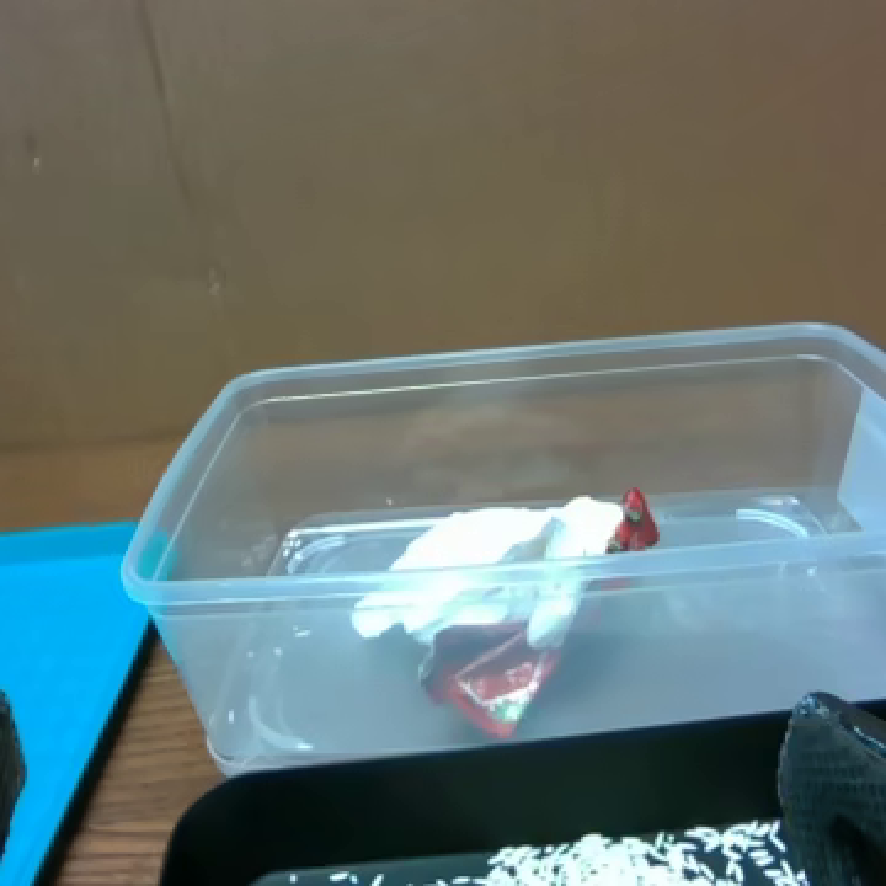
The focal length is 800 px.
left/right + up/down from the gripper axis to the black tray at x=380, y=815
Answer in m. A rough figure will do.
left: 0.01, then down: 0.16

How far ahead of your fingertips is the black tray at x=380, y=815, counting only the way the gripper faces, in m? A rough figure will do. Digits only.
0.12

